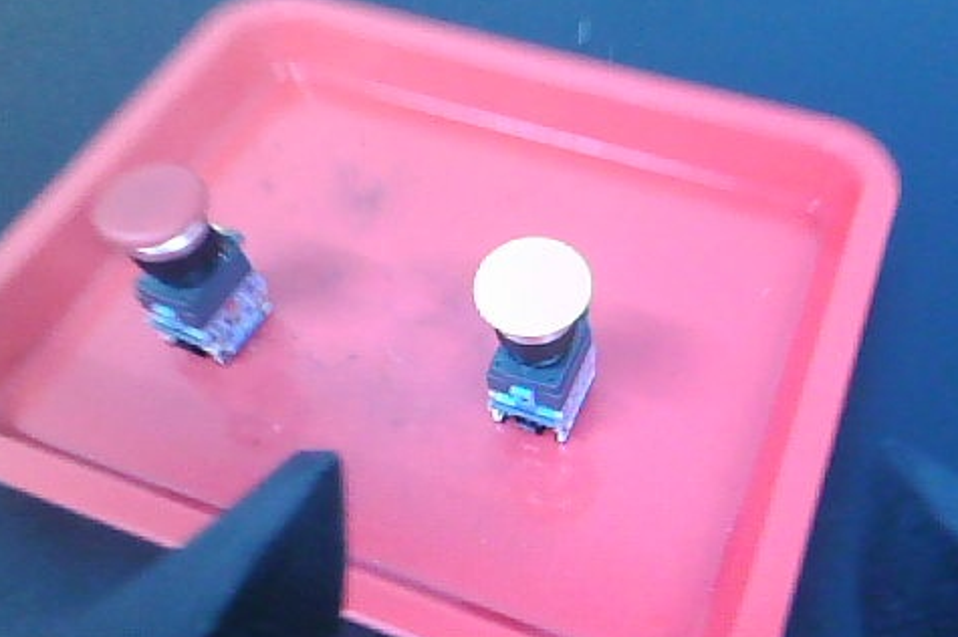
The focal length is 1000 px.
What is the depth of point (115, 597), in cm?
8.5
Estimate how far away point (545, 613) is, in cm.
33.9
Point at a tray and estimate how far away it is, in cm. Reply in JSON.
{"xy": [610, 571], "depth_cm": 34.8}
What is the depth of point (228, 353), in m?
0.397
